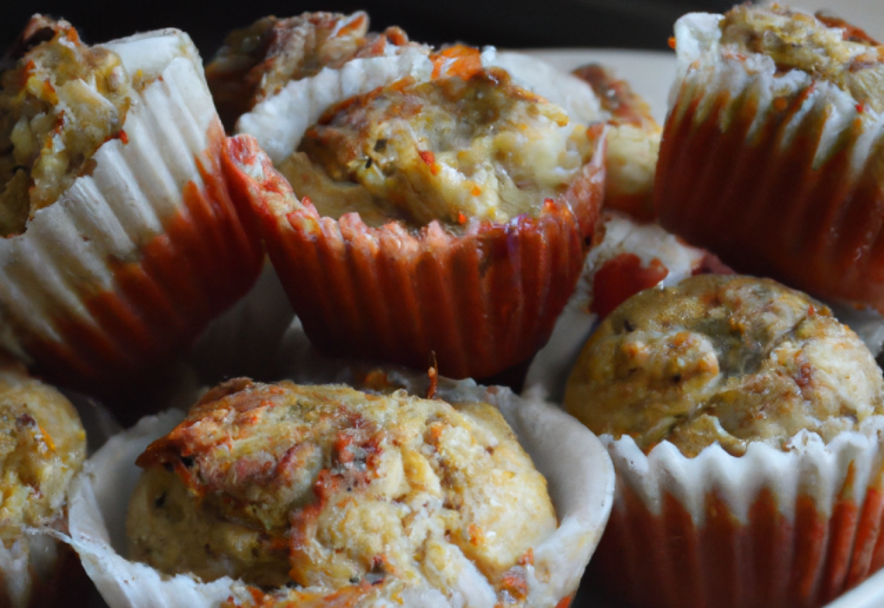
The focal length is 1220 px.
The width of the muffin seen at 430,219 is six centimetres.
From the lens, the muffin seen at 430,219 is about twenty centimetres away.
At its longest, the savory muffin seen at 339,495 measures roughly six centimetres.
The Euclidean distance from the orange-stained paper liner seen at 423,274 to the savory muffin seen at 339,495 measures four centimetres.
